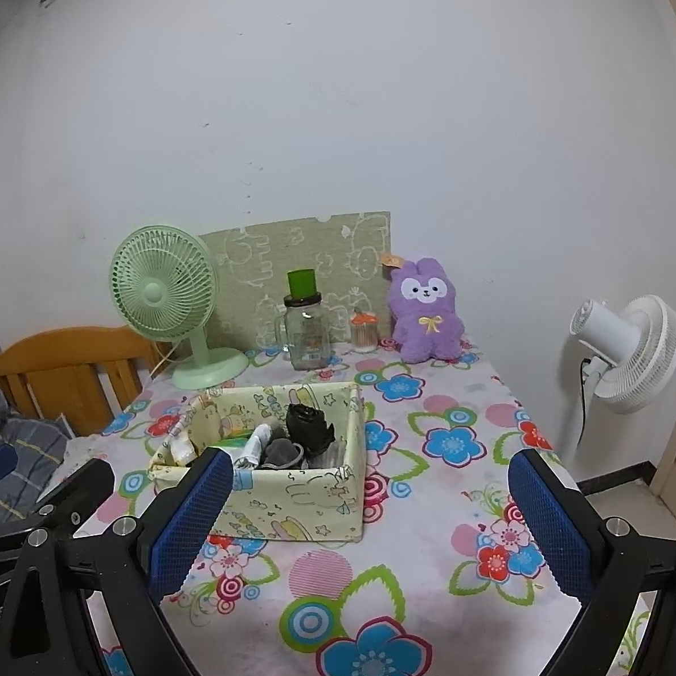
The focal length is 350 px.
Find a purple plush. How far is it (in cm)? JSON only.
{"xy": [421, 296], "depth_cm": 66.6}
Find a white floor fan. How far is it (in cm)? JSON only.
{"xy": [636, 342], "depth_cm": 60.9}
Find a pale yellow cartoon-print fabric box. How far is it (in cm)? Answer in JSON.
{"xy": [273, 504], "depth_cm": 27.7}
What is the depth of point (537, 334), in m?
0.82
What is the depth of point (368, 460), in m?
0.42
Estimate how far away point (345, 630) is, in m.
0.21
